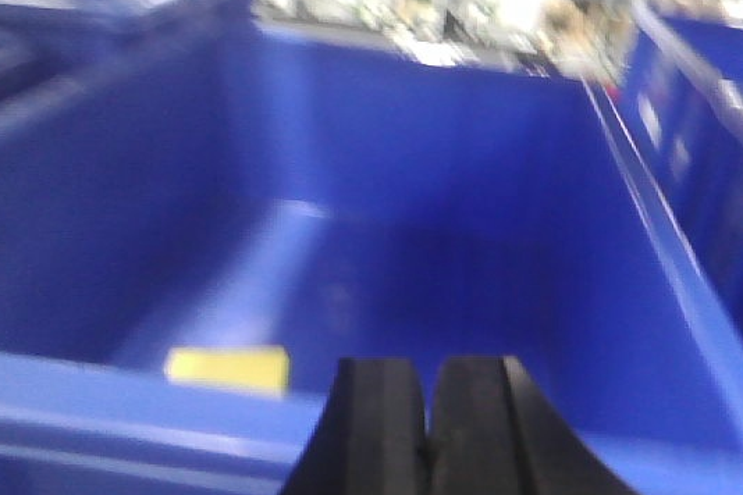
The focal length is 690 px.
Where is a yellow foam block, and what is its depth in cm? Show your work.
Position in the image: (244, 369)
Opposite edges: (164, 370), (288, 370)
Apparent span = 288 - 164 = 124 px
Real span ≈ 6.3 cm
Depth = focal length × real span / apparent span = 690 × 6.3 / 124 = 35.1 cm
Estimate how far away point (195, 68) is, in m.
0.567
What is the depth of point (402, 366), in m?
0.106
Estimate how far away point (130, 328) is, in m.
0.471
